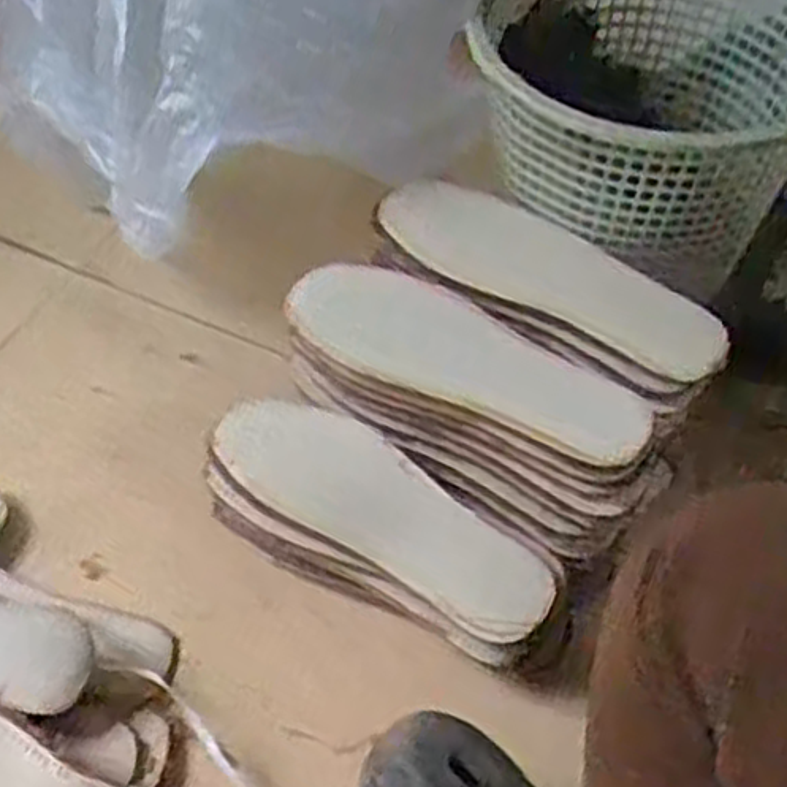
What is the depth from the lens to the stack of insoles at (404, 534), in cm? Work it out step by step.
Edges: (209, 437), (554, 609)
Real span across the line of sight ≈ 25.3 cm
Span in pixels = √((554 - 209)² + (609 - 437)²) = 385 px
Focal length ≈ 1070 px
Depth = focal length · real span / span in pixels = 1070 · 25.3 / 385 = 70.3 cm
